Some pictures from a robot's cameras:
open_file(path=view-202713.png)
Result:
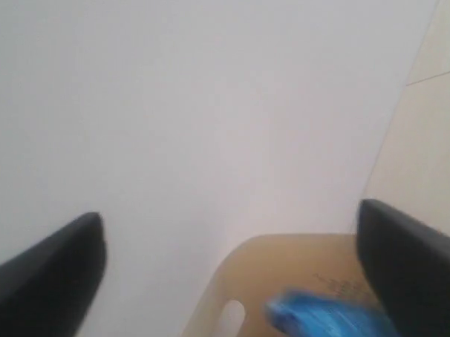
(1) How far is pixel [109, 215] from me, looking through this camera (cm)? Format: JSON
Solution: {"value_cm": 31.9}
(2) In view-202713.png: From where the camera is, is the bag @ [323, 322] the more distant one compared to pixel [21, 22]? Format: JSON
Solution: {"value": false}
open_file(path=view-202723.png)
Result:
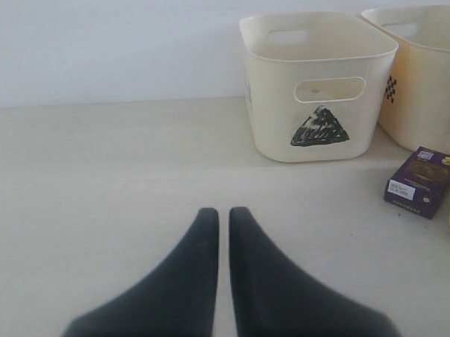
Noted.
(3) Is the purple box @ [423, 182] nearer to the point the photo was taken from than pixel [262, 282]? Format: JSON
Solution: {"value": false}
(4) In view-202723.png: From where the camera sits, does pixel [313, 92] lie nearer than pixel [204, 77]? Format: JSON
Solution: {"value": true}
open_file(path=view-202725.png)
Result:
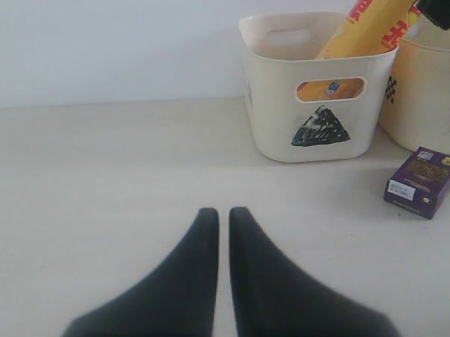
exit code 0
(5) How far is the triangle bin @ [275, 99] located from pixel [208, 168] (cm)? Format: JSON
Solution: {"value_cm": 12.8}
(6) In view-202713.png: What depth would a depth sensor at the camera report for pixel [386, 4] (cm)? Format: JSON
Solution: {"value_cm": 61.5}
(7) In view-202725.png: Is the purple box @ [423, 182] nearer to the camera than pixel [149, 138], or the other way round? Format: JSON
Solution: {"value": "purple box @ [423, 182]"}
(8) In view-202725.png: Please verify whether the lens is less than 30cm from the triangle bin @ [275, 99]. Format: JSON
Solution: {"value": false}
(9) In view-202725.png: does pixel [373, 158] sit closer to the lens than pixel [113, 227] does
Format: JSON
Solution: {"value": false}
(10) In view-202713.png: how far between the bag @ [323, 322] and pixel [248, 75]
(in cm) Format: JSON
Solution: {"value_cm": 28.4}
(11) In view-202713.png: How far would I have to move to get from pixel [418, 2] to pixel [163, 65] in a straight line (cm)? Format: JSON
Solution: {"value_cm": 56.2}
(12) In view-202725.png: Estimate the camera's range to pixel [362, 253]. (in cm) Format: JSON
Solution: {"value_cm": 35.1}
